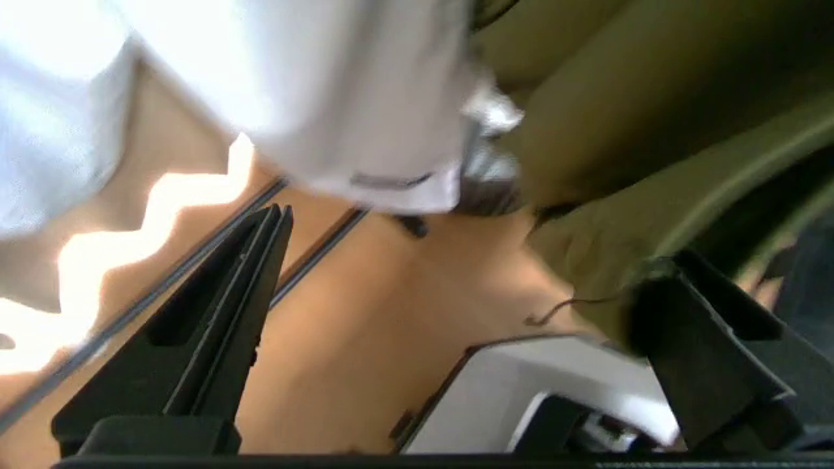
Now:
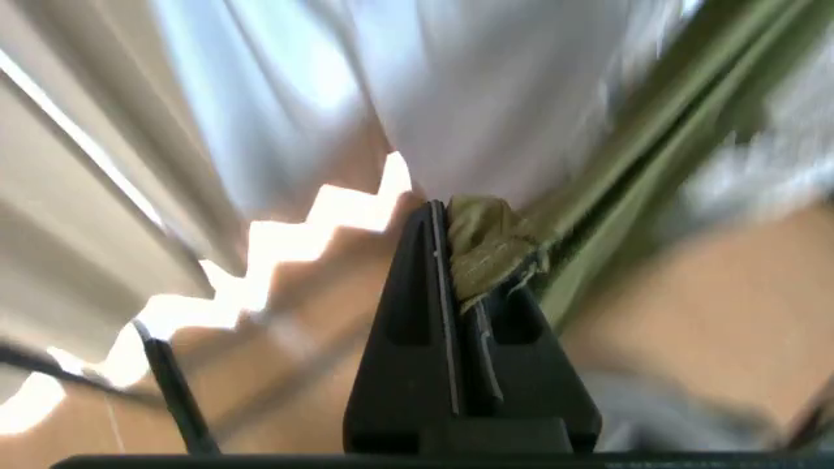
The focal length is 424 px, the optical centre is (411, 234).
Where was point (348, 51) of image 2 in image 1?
out of view
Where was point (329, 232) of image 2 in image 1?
[176, 216]
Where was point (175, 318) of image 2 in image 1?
out of view
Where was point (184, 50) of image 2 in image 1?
out of view
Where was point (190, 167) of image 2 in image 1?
out of view
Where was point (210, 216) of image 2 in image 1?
out of view
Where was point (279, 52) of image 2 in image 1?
out of view
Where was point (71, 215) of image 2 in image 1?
out of view
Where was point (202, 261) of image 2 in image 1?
out of view
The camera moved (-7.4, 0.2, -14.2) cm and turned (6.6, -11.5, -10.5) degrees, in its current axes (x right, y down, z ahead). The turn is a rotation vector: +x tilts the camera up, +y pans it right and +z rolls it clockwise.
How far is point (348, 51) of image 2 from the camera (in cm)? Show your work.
Same point in image 1: out of view, so can't triangulate
Depth ≈ 50.1 cm
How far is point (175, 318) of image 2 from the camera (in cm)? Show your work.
Same point in image 1: out of view, so can't triangulate
Depth ≈ 89.9 cm
